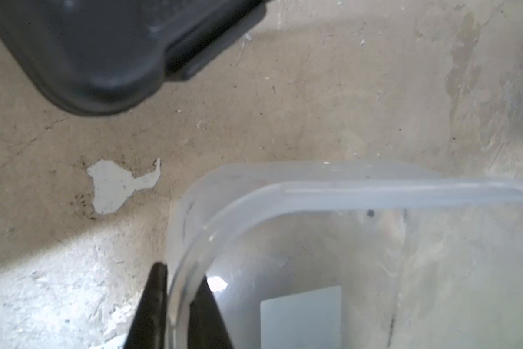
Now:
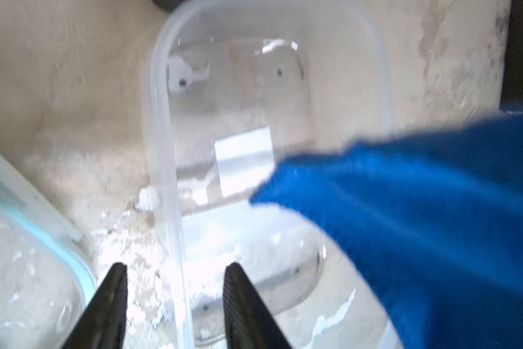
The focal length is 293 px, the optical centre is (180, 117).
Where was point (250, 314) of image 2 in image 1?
on the gripper
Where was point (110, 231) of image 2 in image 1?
out of view
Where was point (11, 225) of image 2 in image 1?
out of view
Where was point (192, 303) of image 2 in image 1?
out of view
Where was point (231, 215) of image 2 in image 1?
out of view
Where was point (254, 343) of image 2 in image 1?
on the gripper
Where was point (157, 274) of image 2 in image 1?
out of view
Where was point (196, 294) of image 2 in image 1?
out of view
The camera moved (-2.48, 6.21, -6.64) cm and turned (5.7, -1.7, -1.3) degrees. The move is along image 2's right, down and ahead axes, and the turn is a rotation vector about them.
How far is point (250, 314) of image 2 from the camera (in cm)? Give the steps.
Same point in image 1: it moves with the camera, so can't triangulate
Estimated depth ≈ 7.2 cm
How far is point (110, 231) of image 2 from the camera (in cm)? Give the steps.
Same point in image 1: out of view, so can't triangulate
Estimated depth ≈ 16.7 cm
